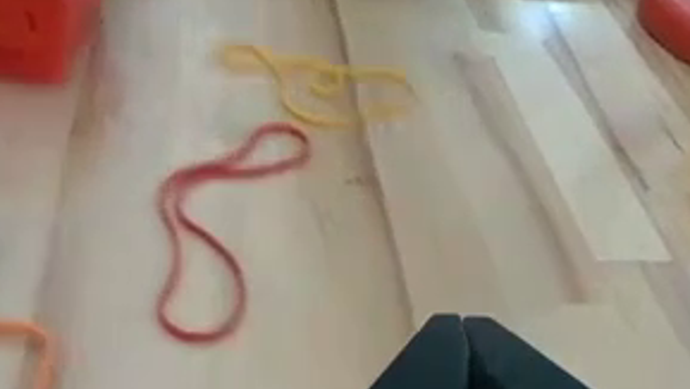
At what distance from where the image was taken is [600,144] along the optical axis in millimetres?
422

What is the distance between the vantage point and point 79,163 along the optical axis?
341 mm

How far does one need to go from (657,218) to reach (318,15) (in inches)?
9.23

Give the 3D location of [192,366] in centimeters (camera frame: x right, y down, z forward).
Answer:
(-5.2, 5.9, 27.0)

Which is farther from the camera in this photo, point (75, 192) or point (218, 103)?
point (218, 103)

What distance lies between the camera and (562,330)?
309mm

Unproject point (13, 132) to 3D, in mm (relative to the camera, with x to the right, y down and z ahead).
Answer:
(-145, -27, 350)

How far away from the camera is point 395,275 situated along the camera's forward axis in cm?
31.9

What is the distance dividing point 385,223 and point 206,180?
0.08 m

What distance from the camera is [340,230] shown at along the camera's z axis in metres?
0.34

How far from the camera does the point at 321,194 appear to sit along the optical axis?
0.35 meters

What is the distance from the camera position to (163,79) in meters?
0.40

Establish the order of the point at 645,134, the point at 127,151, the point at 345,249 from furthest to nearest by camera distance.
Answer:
1. the point at 645,134
2. the point at 127,151
3. the point at 345,249

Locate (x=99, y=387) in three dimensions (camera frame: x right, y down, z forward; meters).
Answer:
(-0.080, 0.064, 0.258)

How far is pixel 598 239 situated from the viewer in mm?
357

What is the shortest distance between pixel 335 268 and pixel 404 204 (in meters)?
0.06

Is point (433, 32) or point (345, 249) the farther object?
point (433, 32)

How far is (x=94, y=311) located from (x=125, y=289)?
0.047 feet

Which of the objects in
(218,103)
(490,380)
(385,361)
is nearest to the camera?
(490,380)

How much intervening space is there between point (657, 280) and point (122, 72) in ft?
0.91

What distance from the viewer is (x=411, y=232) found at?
0.34 m

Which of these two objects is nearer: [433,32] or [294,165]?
[294,165]

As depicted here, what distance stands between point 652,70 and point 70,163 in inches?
14.42
